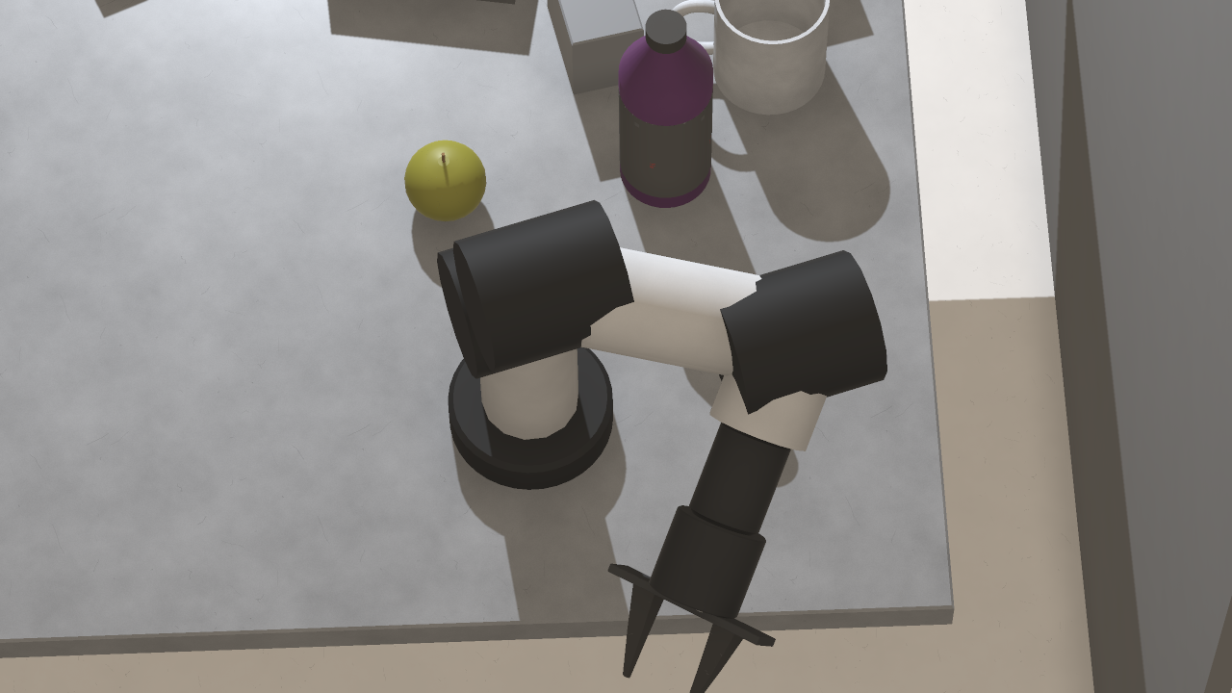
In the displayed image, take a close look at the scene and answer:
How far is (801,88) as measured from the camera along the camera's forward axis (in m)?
3.161

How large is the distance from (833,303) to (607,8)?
47.0 cm

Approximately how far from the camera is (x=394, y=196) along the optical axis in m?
3.149

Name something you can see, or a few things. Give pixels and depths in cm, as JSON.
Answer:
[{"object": "mug", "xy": [766, 50], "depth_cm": 310.3}]

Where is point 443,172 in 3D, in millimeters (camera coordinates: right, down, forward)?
(-129, -130, 3094)

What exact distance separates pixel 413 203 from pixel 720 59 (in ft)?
0.855

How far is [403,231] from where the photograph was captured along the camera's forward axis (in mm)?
3134

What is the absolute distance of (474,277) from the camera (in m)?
2.737

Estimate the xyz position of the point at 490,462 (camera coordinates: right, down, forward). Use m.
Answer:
(-0.091, 0.084, 3.003)

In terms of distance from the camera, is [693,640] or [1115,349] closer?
[1115,349]

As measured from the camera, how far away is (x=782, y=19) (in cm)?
321.4

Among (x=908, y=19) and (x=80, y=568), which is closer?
(x=80, y=568)

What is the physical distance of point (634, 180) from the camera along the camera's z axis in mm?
3124

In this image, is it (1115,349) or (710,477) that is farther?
(1115,349)

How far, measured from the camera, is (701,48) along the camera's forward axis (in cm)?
303.7

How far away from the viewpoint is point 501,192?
3.150m

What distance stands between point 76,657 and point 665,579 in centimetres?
113.4

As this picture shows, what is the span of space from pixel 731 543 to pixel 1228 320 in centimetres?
41.0
